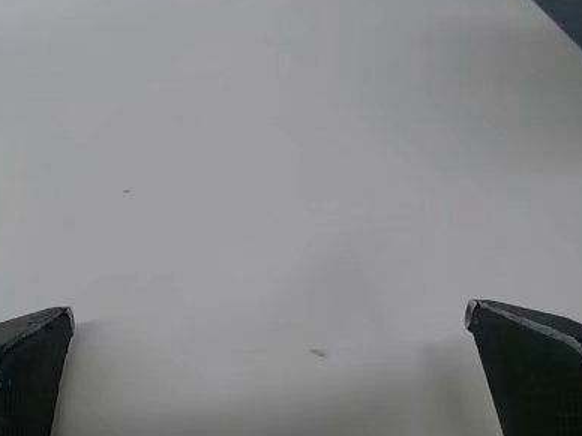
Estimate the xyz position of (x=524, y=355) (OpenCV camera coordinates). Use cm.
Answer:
(3.3, 2.0, 8.8)

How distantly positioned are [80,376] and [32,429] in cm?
2.1

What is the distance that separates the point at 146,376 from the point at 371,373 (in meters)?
0.040

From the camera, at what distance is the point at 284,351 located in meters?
0.107

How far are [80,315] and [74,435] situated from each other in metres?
0.023

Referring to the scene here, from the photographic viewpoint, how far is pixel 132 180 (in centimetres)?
12.8

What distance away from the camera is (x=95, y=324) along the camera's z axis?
0.103 metres

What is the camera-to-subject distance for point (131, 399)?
0.314ft

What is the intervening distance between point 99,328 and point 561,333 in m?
0.073

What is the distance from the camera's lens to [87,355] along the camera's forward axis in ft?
0.325

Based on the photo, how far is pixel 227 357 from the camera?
104mm

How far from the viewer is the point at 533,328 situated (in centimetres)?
8.6

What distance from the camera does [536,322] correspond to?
0.087 meters

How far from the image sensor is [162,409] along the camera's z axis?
96 millimetres

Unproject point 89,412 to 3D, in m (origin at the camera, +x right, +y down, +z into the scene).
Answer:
(-0.033, 0.032, 0.092)

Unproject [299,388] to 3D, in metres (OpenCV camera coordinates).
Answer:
(0.001, 0.030, 0.103)
